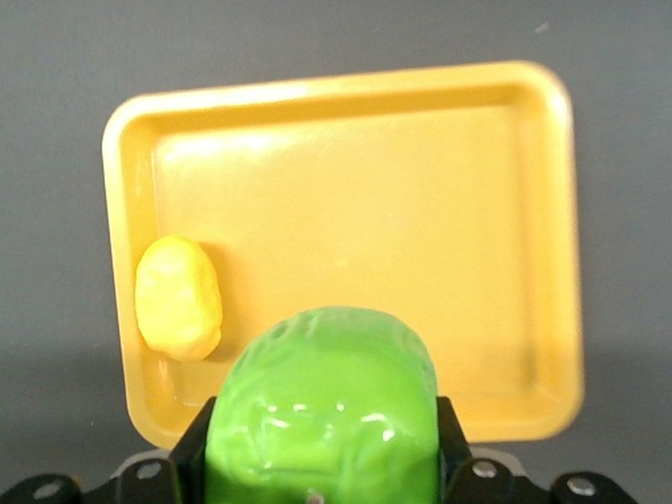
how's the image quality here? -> it's a bit soft and grainy, but bright enough to see everything, with some glare on the shiny surfaces.
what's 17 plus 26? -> it's 43
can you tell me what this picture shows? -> a yellow tray with a lumpy yellow object in it, seen from above, with a shiny green rounded thing between black gripper parts at the bottom.
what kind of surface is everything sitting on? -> a plain dark grey surface
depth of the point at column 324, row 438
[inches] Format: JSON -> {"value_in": 5.1}
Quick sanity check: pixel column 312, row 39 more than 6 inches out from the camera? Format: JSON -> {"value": true}
